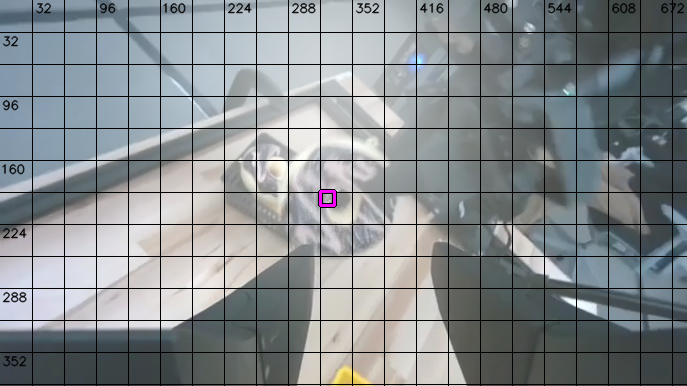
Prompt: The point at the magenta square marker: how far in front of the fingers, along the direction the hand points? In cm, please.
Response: 12 centimetres

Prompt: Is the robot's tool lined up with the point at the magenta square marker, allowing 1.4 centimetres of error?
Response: no

